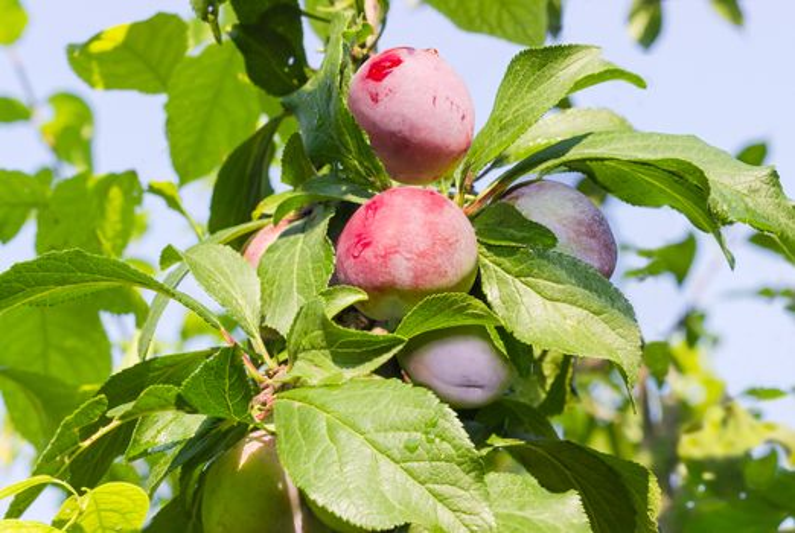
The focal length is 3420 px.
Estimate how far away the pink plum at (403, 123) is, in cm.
110.5
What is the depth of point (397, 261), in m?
1.07
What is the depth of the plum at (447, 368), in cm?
108.0
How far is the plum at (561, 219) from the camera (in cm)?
110.2
